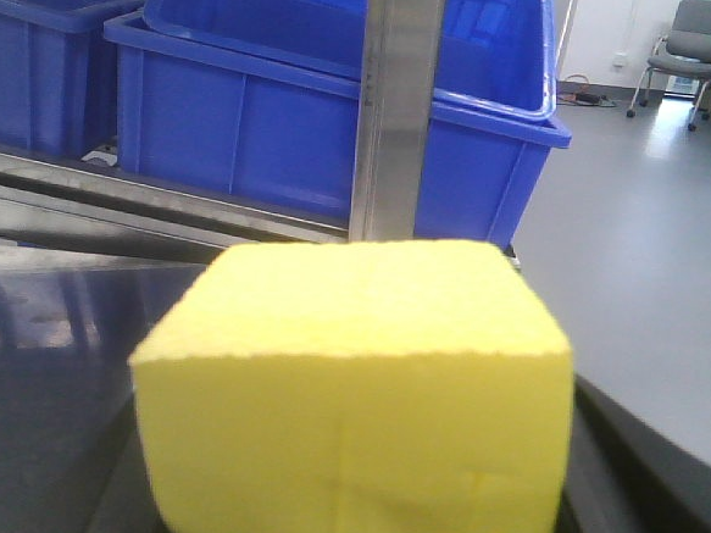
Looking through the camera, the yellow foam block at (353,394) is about 7.3cm away.
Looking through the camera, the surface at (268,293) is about 8.8cm away.
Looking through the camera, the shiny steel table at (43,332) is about 48.1cm away.
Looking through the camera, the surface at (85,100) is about 62.9cm away.
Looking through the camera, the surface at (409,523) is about 8.2cm away.
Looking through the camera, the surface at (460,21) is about 87.5cm away.
